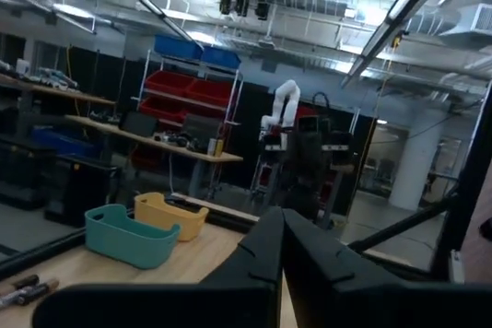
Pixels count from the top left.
After flipping this image so top swaps with bottom, is the teal bin at pixel <136, 243> on the right or left? Answer in JSON. Answer: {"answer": "left"}
From the camera's view, if a tape measure were pulled out from the Duracell battery at pixel <39, 290> to reach the gripper, which way would it extend, right or left? Answer in JSON. Answer: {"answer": "right"}
